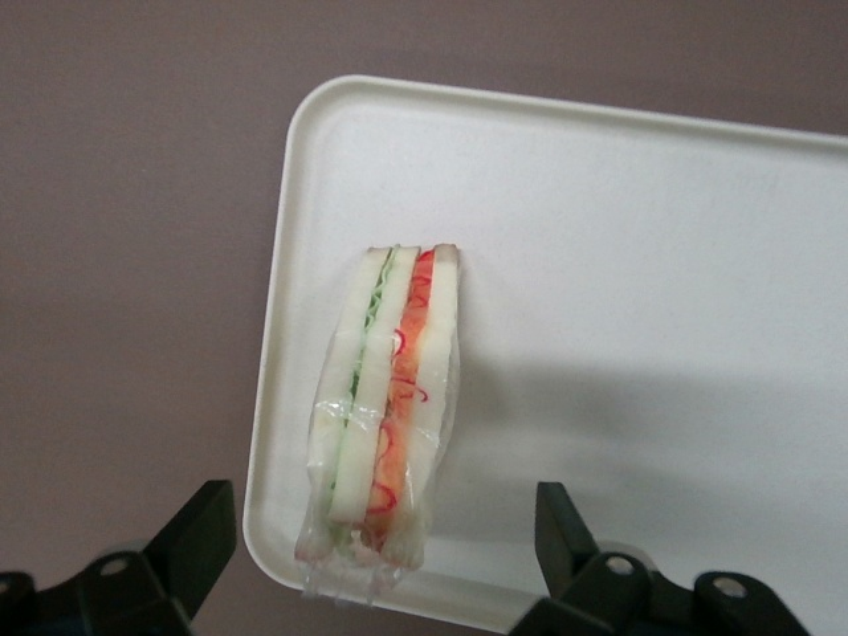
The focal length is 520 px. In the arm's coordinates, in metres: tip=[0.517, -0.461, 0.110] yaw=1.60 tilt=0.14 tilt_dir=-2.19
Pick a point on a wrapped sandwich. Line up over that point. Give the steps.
Wrapped sandwich: pixel (383, 398)
Going straight down, the gripper lands at: (399, 468)
Offset right in the image ≈ -0.009 m
Offset up in the image ≈ 0.020 m
Image right, in the arm's axes = (cos(yaw), sin(yaw)) = (cos(1.60), sin(1.60)) = (-0.029, 1.000)
Image up, in the arm's axes = (-sin(yaw), cos(yaw)) = (-1.000, -0.029)
Move = offset right × image right + offset up × image up = -0.009 × (-0.029, 1.000) + 0.020 × (-1.000, -0.029) = (-0.020, -0.010) m
Goal = tip + move = (0.517, -0.461) + (-0.020, -0.010) = (0.497, -0.471) m
Distance to move = √((-0.020)² + (-0.010)²) = 0.022 m
Already lined up (within 0.02 m)? 0.022 ≥ 0.02, so no
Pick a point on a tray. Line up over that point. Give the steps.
Tray: pixel (636, 290)
Going straight down, the gripper lands at: (399, 468)
Offset right in the image ≈ 0.104 m
Offset up in the image ≈ 0.061 m
Image right, in the arm's axes = (cos(yaw), sin(yaw)) = (cos(1.60), sin(1.60)) = (-0.029, 1.000)
Image up, in the arm's axes = (-sin(yaw), cos(yaw)) = (-1.000, -0.029)
Move = offset right × image right + offset up × image up = 0.104 × (-0.029, 1.000) + 0.061 × (-1.000, -0.029) = (-0.064, 0.102) m
Goal = tip + move = (0.517, -0.461) + (-0.064, 0.102) = (0.453, -0.359) m
Distance to move = √((-0.064)² + 0.102²) = 0.120 m
Already lined up (within 0.02 m)? 0.120 ≥ 0.02, so no
